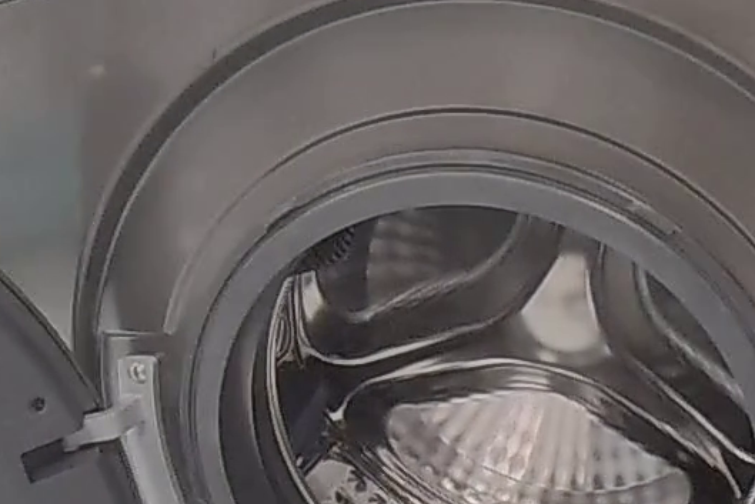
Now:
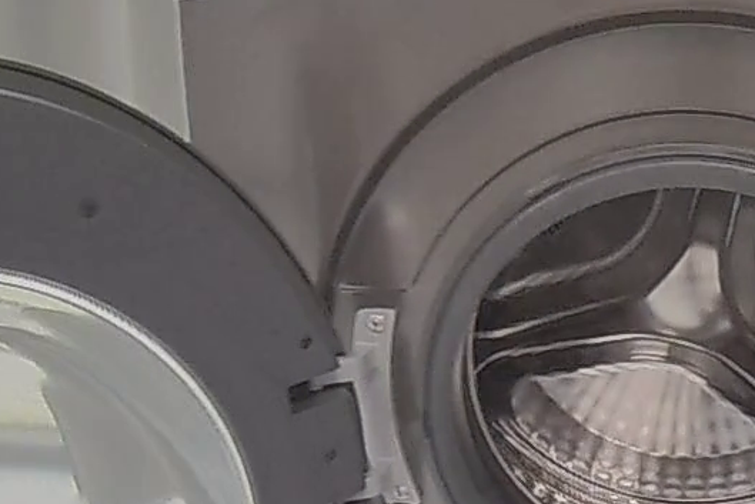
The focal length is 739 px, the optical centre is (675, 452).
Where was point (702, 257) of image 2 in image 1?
[572, 271]
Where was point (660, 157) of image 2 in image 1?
[410, 170]
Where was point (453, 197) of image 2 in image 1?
[199, 228]
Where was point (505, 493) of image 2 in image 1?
out of view
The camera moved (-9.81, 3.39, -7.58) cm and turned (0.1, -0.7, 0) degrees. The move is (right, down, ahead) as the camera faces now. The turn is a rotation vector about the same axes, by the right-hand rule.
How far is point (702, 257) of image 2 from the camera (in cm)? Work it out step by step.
Same point in image 1: (572, 271)
Lens distortion: small
Corrected for the turn = (572, 271) rotated by (-0.1, 0.7, 0) degrees = (581, 273)
Shift in x = 581 - 702 = -121 px
Pixels from centre = 581 - 675 = -94 px
Depth = (focal length * move right - pixels from centre * move ahead) / shift = (739 * (-9.81) - (-94) * (-7.58)) / (-121) = (-7249.59 - 712.52) / (-121) = -7962.11 / (-121) = 65.8 cm
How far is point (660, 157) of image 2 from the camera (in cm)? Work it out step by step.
Same point in image 1: (410, 170)
Lens distortion: too large to triangulate
Estimated depth ~ 36.3 cm
